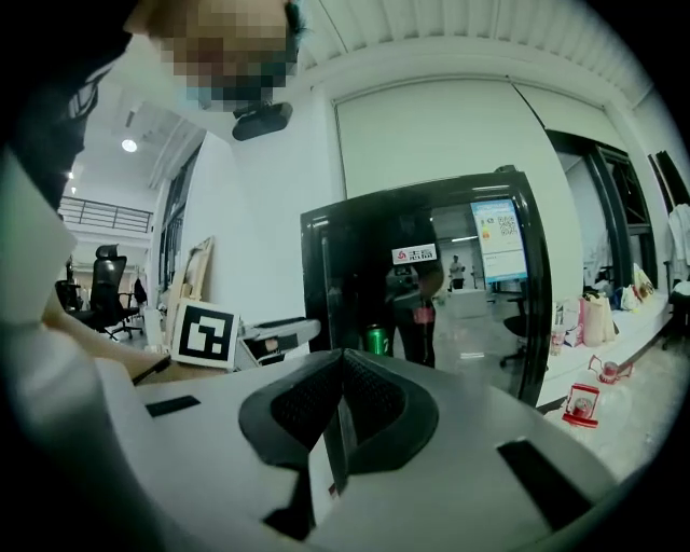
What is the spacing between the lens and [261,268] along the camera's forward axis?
1110 millimetres

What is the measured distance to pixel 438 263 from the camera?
0.690ft

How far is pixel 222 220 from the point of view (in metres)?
1.335

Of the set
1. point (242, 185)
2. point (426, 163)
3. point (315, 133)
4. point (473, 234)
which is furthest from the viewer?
point (242, 185)

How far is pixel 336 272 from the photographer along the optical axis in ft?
0.865

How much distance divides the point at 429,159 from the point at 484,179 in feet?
3.171

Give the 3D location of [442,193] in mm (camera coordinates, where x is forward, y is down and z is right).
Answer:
(200, -114, 140)

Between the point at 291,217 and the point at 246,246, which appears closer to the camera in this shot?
the point at 291,217

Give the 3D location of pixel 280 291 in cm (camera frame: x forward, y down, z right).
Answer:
(104.3, 12.7, -43.1)

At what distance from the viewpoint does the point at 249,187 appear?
1.212m

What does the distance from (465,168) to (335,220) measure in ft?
3.537

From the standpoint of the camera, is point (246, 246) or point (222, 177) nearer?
point (246, 246)

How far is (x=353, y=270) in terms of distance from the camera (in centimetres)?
25.3

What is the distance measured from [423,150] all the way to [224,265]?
5.969 ft

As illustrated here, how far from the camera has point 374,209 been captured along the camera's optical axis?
24.0 centimetres

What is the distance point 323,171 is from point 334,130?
512 mm

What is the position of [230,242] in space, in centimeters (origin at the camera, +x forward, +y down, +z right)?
(126.3, -27.3, -102.5)

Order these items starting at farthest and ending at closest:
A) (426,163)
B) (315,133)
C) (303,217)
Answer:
(315,133), (426,163), (303,217)

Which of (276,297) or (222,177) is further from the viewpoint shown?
(222,177)

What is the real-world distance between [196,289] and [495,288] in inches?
74.79

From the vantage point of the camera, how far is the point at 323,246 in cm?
26.9

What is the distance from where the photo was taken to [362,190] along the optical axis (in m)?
1.005

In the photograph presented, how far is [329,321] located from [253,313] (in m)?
1.120
